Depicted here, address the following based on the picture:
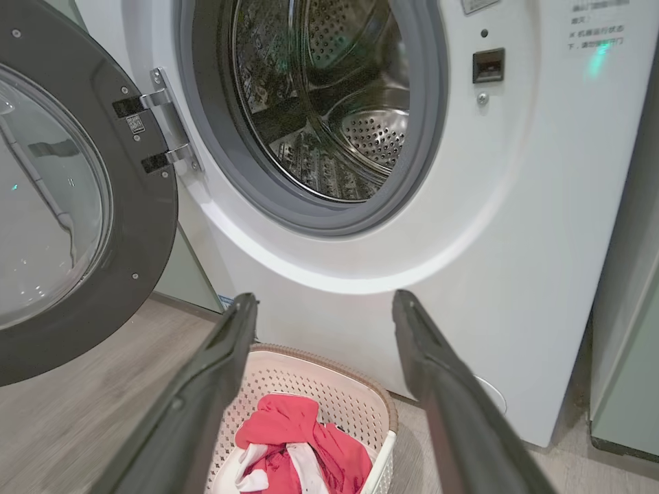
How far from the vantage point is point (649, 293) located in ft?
0.892

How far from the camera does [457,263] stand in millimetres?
343

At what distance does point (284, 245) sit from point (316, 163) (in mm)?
268

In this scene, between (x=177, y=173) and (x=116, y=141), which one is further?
(x=177, y=173)

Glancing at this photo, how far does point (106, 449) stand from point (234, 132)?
2.054 ft

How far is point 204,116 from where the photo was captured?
44.3 cm

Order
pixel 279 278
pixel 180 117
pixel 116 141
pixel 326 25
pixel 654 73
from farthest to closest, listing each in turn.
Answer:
pixel 326 25 > pixel 279 278 > pixel 180 117 > pixel 116 141 > pixel 654 73

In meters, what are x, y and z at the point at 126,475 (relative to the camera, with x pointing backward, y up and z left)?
(-0.052, -0.037, 0.033)

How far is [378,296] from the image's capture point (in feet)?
1.419

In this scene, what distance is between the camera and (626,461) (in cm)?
42.4

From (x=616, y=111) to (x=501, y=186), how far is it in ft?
0.298

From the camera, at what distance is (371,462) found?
0.428 m

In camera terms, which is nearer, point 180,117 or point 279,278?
point 180,117

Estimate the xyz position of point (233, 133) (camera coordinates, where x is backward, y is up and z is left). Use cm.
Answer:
(-48.6, 16.5, 14.1)

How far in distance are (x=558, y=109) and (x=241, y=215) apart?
421mm

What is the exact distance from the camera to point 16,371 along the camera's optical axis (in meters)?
0.409

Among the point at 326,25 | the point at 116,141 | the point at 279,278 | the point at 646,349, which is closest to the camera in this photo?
the point at 646,349

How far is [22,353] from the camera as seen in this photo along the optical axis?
407mm

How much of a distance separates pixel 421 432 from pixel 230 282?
413mm

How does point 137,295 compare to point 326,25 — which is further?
point 326,25

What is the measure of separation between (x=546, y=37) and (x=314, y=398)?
1.667 ft

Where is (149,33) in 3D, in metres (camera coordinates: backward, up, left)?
(-0.403, 0.267, 0.223)

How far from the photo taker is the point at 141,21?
0.393 m
